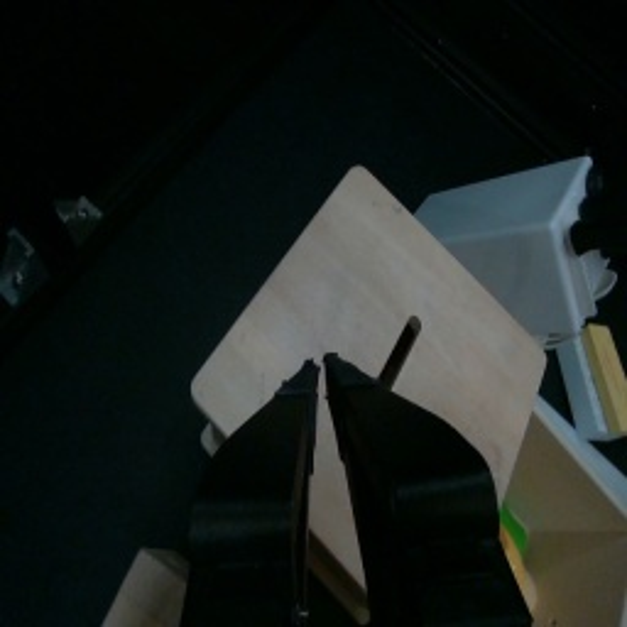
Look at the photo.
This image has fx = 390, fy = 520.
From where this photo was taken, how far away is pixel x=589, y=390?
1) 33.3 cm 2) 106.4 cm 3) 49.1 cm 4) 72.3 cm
1)
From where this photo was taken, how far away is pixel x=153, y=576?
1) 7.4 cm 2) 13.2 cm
2)
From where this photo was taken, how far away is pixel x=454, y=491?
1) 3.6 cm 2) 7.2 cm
2)
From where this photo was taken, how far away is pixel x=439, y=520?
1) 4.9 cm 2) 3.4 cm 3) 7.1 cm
3)
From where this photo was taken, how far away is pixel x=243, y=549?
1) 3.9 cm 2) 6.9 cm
2)
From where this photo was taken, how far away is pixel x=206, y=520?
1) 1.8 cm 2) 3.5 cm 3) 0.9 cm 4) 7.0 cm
4)
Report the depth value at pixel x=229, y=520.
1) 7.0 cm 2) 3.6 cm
1)
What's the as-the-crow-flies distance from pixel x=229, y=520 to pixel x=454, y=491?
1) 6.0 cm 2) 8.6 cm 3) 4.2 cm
3)
